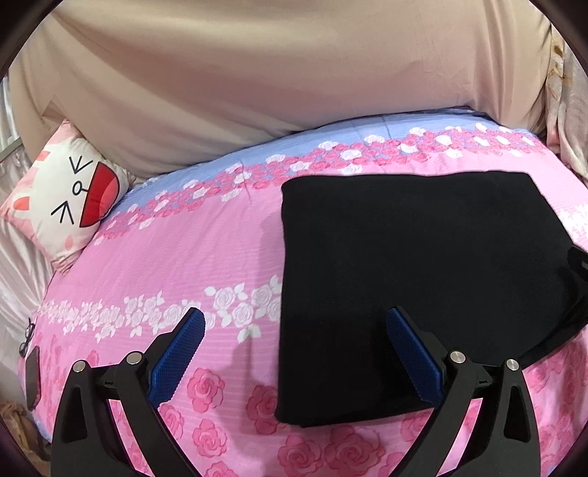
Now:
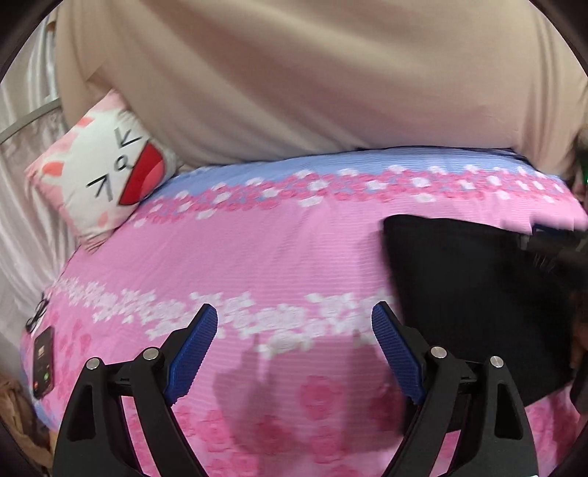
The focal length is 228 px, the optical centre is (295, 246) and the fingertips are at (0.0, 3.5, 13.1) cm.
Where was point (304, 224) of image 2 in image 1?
[218, 219]
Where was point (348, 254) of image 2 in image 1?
[248, 243]
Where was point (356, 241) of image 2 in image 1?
[261, 229]
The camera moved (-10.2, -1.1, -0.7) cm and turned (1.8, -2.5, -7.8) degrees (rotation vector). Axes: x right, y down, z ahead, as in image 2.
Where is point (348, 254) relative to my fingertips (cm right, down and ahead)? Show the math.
Same point in image 1: (248, 243)
Lens distortion: small
Corrected for the turn = (248, 243) rotated by (-1.8, 2.5, 7.8) degrees = (259, 245)
Shift in x = 259 − 348 = -89 px
Pixels from centre = 259 − 295 = -36 px
Depth = (focal length × move right − pixels from centre × move ahead) ÷ shift = (228 × (-10.2) − (-36) × (-0.7)) ÷ (-89) = (-2325.6 − 25.2) ÷ (-89) = -2350.8 ÷ (-89) = 26.4 cm
Right of the camera = (x − centre x) × depth ÷ focal length = (348 − 295) × 26.4 ÷ 228 = 6.1 cm
Down from the camera = (y − centre y) × depth ÷ focal length = (254 − 246) × 26.4 ÷ 228 = 0.9 cm
Offset = (right, down, depth) − fingertips = (6.1, 0.9, 26.4) − (0.0, 3.5, 13.1) = (6.1, -2.6, 13.3) cm
Is that point where the fingertips would close? no
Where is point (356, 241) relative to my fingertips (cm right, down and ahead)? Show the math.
Same point in image 1: (261, 229)
Lens distortion: small
Corrected for the turn = (261, 229) rotated by (-1.8, 2.5, 7.8) degrees = (273, 232)
Shift in x = 273 − 356 = -83 px
Pixels from centre = 273 − 295 = -22 px
Depth = (focal length × move right − pixels from centre × move ahead) ÷ shift = (228 × (-10.2) − (-22) × (-0.7)) ÷ (-83) = (-2325.6 − 15.4) ÷ (-83) = -2341 ÷ (-83) = 28.2 cm
Right of the camera ≈ 7.8 cm
Down from the camera ≈ -0.6 cm
Offset = (right, down, depth) − fingertips = (7.8, -0.6, 28.2) − (0.0, 3.5, 13.1) = (7.8, -4.1, 15.1) cm
Is that point where the fingertips would close? no
